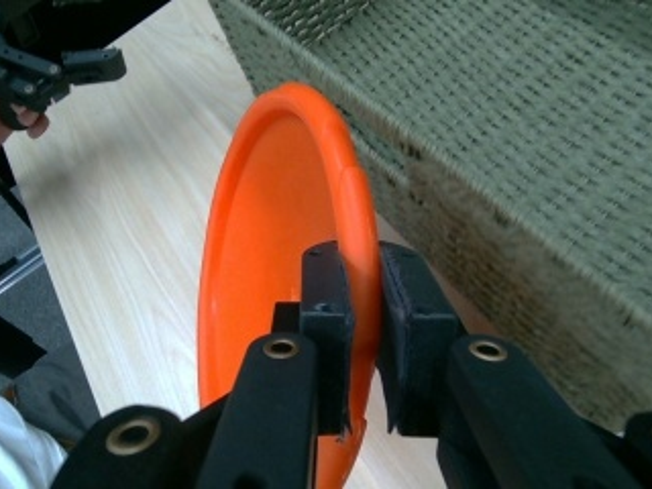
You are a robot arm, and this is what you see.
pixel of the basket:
(573, 174)
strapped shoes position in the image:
not in the image
